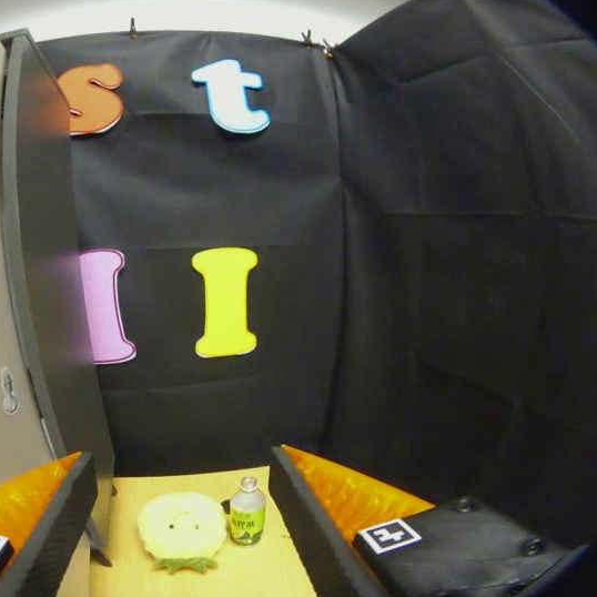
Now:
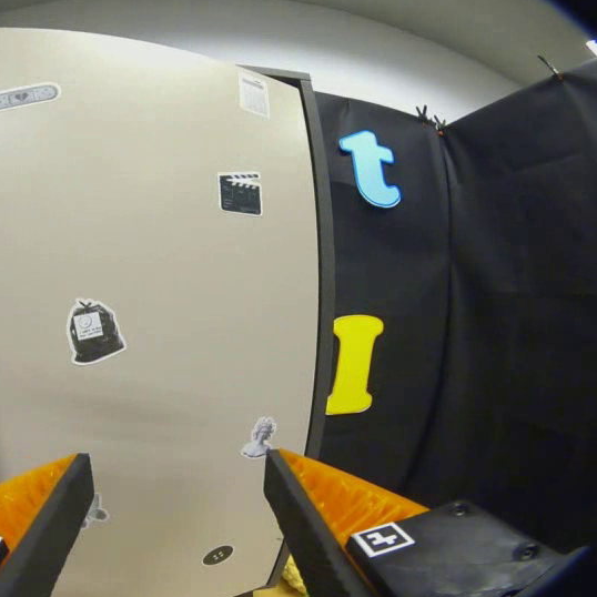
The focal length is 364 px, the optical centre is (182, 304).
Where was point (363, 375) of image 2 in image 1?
[240, 313]
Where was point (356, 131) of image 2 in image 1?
[216, 61]
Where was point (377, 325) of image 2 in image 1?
[250, 258]
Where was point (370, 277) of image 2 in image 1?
[232, 208]
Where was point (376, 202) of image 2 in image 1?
[235, 128]
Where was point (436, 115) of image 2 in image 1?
[324, 39]
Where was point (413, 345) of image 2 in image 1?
[302, 278]
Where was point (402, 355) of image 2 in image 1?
[289, 289]
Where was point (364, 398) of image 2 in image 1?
[246, 339]
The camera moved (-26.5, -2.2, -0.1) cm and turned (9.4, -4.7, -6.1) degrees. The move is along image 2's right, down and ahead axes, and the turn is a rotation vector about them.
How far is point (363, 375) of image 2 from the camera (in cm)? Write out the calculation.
Same point in image 1: (240, 313)
Lens distortion: too large to triangulate
Estimated depth: about 84.1 cm
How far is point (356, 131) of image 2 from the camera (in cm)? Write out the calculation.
Same point in image 1: (216, 61)
Lens distortion: too large to triangulate
Estimated depth: about 82.4 cm
